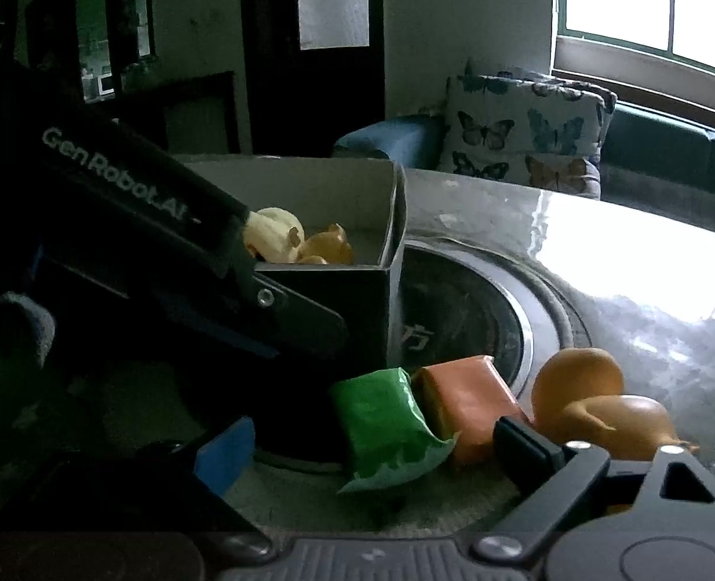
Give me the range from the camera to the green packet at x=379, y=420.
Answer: 0.179 m
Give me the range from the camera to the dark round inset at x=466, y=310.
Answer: 0.299 m
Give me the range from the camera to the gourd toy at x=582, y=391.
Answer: 0.171 m
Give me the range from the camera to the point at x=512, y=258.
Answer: 0.355 m
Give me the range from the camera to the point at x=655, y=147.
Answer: 1.371 m
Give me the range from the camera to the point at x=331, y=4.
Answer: 2.179 m
